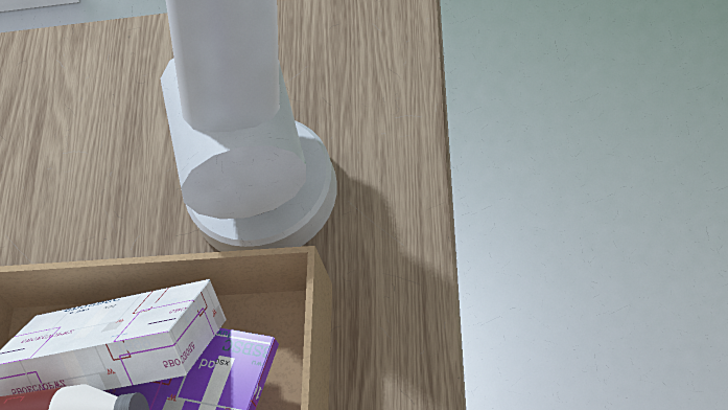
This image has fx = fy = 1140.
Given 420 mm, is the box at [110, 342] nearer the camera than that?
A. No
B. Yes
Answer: A.
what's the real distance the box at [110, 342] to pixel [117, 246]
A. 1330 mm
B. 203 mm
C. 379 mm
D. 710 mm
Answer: B.
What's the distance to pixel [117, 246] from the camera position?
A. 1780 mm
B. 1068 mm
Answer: B.
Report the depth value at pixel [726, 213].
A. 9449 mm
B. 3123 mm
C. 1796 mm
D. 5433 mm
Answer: C.
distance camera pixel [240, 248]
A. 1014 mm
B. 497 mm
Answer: A.
